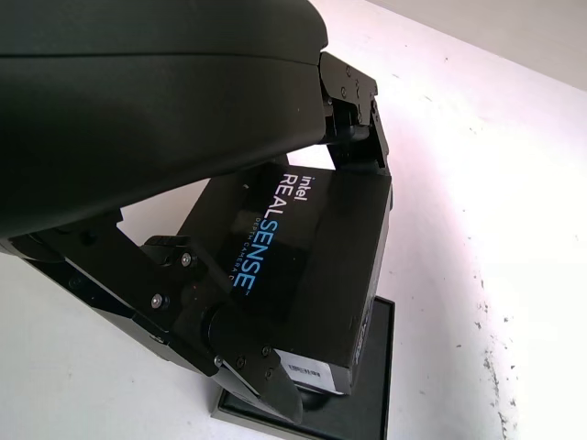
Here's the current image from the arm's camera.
Would pixel column 552, row 121 be more than 44in from the camera in this shot? Write 1 for yes and 0 for no.
Answer:
0
How much distance separates the camera from pixel column 401, row 236? Roughly is fine.
Answer:
13in.
Tell me the distance between the camera and pixel column 453, row 373. Roughly is fine.
Answer:
11in.
